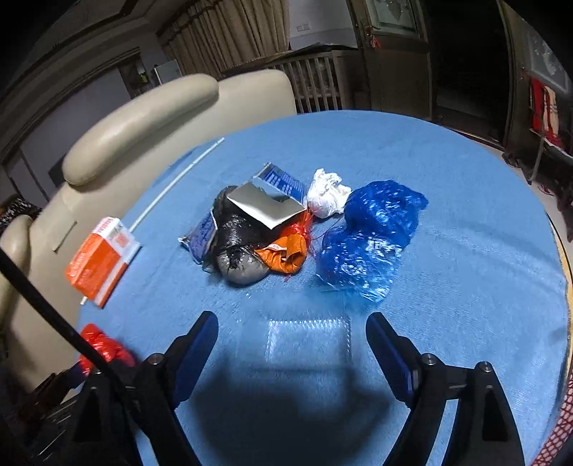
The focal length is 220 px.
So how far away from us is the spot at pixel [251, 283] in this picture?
Around 8.4 in.
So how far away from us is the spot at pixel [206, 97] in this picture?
Around 19.7 in.
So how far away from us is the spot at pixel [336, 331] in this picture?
Around 6.5 in.
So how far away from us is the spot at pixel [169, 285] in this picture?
Around 9.4 in.
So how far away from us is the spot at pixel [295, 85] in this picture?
Around 64.9 in.
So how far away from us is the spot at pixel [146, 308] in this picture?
Around 8.8 in.
